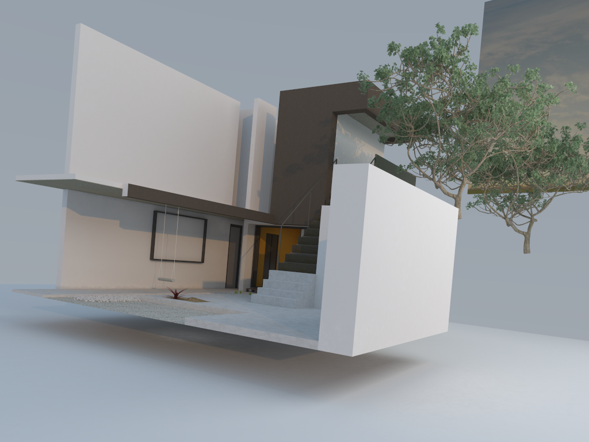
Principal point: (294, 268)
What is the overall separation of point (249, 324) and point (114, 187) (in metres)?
4.50

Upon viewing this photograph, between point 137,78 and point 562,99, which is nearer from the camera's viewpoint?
point 137,78

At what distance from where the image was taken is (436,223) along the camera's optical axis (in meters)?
8.60

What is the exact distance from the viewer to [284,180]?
1422cm

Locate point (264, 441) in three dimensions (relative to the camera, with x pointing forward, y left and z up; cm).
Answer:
(486, 28, -165)

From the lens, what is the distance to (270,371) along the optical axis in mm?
7887

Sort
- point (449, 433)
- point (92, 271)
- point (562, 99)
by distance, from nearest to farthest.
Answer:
1. point (449, 433)
2. point (92, 271)
3. point (562, 99)

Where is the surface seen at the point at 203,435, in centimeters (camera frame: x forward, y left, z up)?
(487, 87, -160)

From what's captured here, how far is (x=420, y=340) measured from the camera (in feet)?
42.2

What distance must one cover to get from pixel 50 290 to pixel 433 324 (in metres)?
7.77

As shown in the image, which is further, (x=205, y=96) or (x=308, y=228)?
(x=205, y=96)

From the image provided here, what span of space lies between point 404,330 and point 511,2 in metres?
21.3

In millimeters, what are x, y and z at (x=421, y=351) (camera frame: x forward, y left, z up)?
(11126, -2779, -1803)

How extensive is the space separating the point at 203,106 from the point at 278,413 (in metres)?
10.9

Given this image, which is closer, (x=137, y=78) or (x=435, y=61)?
(x=435, y=61)

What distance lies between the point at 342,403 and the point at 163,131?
952 cm

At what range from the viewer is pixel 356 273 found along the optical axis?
6.20 meters

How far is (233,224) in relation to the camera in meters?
16.0

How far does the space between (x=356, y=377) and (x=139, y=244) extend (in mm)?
7298

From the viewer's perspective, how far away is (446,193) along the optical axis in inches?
458

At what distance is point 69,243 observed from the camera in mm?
11229

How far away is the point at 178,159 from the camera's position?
45.2ft

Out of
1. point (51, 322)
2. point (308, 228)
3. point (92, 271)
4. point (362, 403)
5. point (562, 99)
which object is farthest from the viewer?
point (562, 99)
